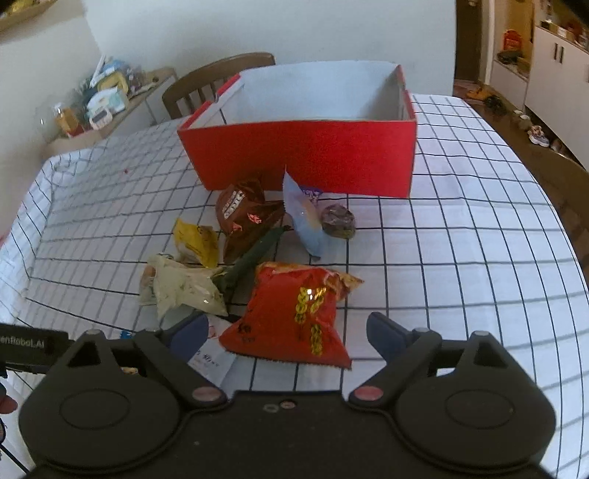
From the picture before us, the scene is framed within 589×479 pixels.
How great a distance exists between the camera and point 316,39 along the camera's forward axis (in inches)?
34.88

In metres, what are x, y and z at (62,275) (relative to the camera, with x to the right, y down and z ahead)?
(-0.395, 0.044, 0.354)

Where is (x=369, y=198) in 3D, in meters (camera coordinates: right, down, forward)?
(0.097, -0.063, 0.318)

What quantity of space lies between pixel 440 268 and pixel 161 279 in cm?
28.1

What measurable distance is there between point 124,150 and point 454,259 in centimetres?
73.0

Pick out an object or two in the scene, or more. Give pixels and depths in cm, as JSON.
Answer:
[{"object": "empty red box", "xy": [305, 155], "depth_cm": 28.7}, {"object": "checked bench", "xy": [459, 240], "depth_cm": 26.1}]

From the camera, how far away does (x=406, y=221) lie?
28.9 centimetres

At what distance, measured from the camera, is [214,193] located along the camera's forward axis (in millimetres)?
379

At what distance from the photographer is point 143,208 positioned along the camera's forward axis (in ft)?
1.316

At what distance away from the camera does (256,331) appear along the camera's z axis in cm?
19.9

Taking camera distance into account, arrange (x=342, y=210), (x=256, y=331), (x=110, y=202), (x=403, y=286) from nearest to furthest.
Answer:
(x=256, y=331) → (x=403, y=286) → (x=342, y=210) → (x=110, y=202)

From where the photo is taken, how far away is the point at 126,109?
75.9cm

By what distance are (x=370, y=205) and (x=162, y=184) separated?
34.1 cm

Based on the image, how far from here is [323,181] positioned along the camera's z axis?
319 mm

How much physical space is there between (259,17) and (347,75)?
2.698 feet

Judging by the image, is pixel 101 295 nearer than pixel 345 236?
No

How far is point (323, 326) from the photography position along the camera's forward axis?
188 millimetres
